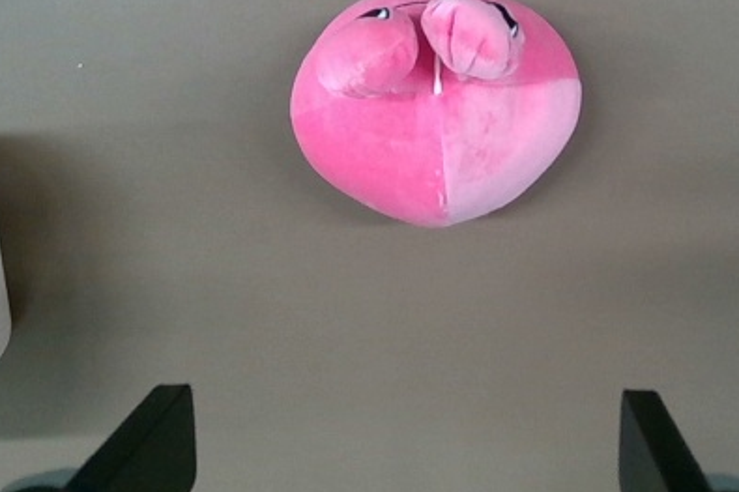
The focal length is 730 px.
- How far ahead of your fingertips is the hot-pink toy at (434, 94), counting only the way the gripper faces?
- Approx. 242mm
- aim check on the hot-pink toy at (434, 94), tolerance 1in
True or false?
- False
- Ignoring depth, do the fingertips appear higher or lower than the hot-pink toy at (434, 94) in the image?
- Lower
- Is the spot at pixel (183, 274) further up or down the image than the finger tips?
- Up
